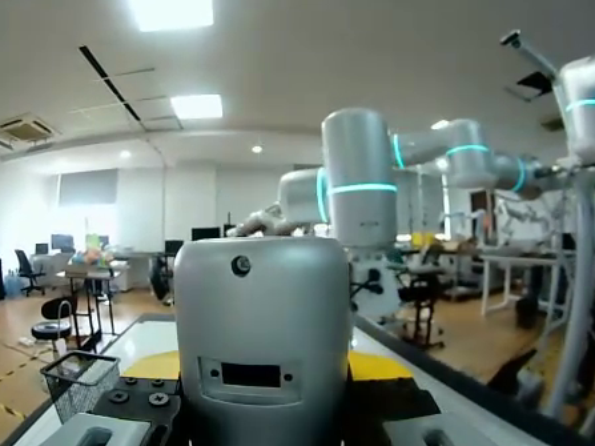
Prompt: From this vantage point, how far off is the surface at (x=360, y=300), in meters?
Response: Around 0.351 m.

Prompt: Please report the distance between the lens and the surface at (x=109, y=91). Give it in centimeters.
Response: Roughly 231.8 cm.

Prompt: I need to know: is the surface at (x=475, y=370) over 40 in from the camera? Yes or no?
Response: Yes.

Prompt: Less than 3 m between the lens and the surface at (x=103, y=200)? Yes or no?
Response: No.

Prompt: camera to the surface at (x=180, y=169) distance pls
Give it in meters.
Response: Around 4.812 m.

